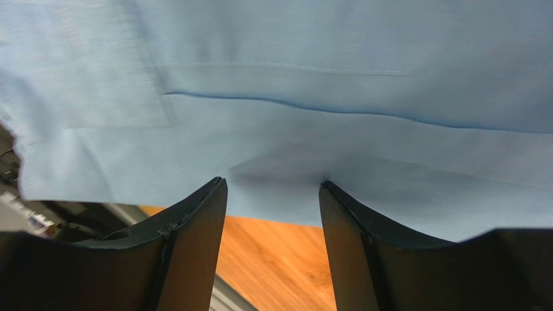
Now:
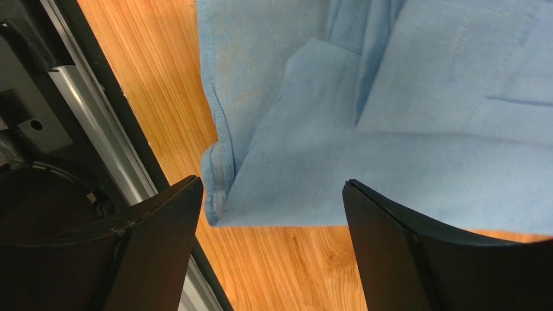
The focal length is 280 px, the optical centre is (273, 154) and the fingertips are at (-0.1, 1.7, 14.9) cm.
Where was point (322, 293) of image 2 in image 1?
[321, 303]
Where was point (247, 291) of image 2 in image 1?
[257, 295]
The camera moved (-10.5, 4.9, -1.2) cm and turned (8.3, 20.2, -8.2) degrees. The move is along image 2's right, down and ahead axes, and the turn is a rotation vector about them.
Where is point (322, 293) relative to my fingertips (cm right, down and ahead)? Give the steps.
Same point in image 1: (321, 303)
Lens distortion: small
Without the rotation = (321, 303) rotated by (-8.3, -20.2, 8.2) degrees = (194, 362)
Parallax in x = 194 − 322 = -128 px
Pixels from centre = 194 − 273 = -79 px
Depth = (focal length × move right − pixels from centre × move ahead) ÷ parallax = (280 × (-10.5) − (-79) × (-1.2)) ÷ (-128) = (-2940 − 94.8) ÷ (-128) = -3034.8 ÷ (-128) = 23.7 cm
Right of the camera = (x − centre x) × depth ÷ focal length = (322 − 273) × 23.7 ÷ 280 = 4.1 cm
Down from the camera = (y − centre y) × depth ÷ focal length = (293 − 154) × 23.7 ÷ 280 = 11.8 cm
From the fingertips = (right, down, depth) − fingertips = (4.1, 11.8, 23.7) − (-0.1, 1.7, 14.9) = (4.2, 10.1, 8.8) cm
If I closed now, would that point be between the fingertips? no
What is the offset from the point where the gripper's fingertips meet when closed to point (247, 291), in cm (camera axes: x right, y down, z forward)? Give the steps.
Same point in image 1: (257, 295)
Lens distortion: small
Without the rotation = (257, 295) rotated by (-8.3, -20.2, 8.2) degrees = (116, 357)
Parallax in x = 116 − 247 = -131 px
Pixels from centre = 116 − 273 = -157 px
Depth = (focal length × move right − pixels from centre × move ahead) ÷ parallax = (280 × (-10.5) − (-157) × (-1.2)) ÷ (-131) = (-2940 − 188.4) ÷ (-131) = -3128.4 ÷ (-131) = 23.9 cm
Right of the camera = (x − centre x) × depth ÷ focal length = (247 − 273) × 23.9 ÷ 280 = -2.2 cm
Down from the camera = (y − centre y) × depth ÷ focal length = (291 − 154) × 23.9 ÷ 280 = 11.7 cm
From the fingertips = (right, down, depth) − fingertips = (-2.2, 11.7, 23.9) − (-0.1, 1.7, 14.9) = (-2.1, 10.0, 9.0) cm
If I closed now, would that point be between the fingertips? no
